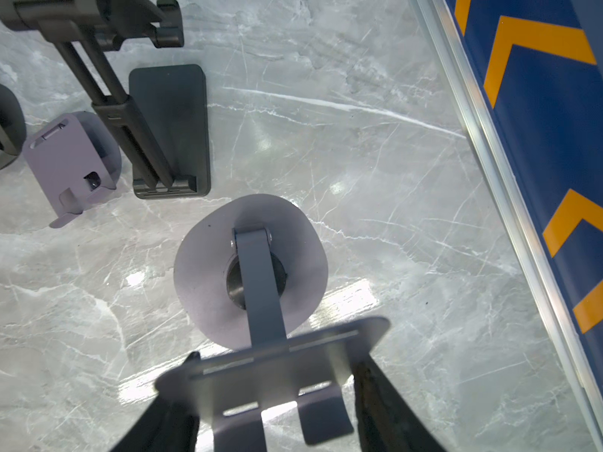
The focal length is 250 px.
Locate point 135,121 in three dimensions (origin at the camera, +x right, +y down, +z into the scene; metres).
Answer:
(-0.109, -0.064, 0.155)

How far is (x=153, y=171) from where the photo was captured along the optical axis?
0.196 metres

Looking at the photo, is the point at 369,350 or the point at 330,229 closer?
the point at 369,350

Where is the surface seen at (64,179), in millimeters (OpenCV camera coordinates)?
(-215, -39, 209)

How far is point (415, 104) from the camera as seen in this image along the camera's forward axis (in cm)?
25.0

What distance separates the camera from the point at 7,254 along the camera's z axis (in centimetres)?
22.3

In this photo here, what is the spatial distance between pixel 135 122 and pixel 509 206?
326 mm

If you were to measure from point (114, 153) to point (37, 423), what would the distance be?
255mm

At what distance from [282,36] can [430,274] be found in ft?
0.833

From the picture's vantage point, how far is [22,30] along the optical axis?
0.357 ft

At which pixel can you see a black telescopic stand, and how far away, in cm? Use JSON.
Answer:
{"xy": [168, 129], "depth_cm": 22.5}

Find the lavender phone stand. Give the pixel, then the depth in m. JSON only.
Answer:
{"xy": [64, 160], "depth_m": 0.209}

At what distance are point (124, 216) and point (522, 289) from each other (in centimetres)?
38.5

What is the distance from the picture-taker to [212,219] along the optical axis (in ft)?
0.438

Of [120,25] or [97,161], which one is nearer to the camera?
[120,25]

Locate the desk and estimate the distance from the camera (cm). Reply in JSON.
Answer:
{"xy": [395, 196], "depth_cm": 25.0}

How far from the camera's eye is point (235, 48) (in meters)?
0.237

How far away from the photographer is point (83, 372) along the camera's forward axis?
0.750ft

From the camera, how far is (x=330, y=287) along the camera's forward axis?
0.245m

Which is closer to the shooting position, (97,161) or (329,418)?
(329,418)
